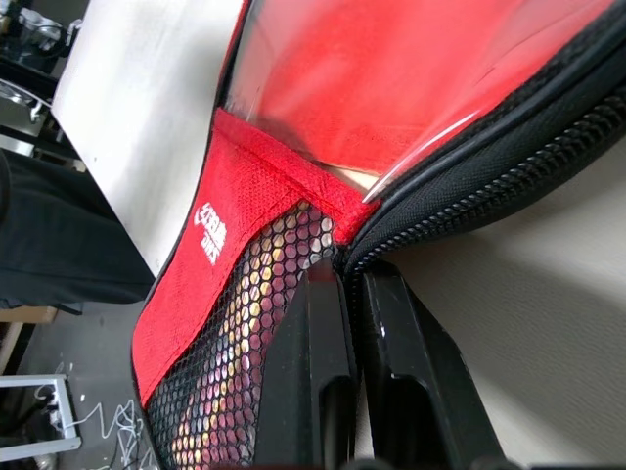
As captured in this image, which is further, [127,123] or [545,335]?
[127,123]

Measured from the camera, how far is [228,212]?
0.428 ft

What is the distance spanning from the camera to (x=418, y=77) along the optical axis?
0.338 feet

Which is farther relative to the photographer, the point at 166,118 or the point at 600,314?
the point at 166,118

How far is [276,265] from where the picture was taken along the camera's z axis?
109 millimetres

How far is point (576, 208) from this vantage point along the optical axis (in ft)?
0.28

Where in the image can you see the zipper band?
[509, 185]

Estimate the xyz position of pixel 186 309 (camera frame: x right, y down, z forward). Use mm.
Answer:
(-47, 29, 147)

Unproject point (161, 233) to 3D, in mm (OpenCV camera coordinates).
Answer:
(-90, -1, 236)

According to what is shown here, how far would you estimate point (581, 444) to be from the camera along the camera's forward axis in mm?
82

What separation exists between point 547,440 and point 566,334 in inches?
0.95

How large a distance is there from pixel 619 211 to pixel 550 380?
0.133 ft

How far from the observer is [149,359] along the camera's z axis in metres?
0.16

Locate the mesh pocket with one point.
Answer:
[253, 304]

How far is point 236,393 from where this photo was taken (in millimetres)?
114

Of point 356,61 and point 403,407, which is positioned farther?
point 356,61

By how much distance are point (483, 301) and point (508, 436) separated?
32 mm

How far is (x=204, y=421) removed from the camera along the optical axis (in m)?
0.12

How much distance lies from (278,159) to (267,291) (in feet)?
0.13
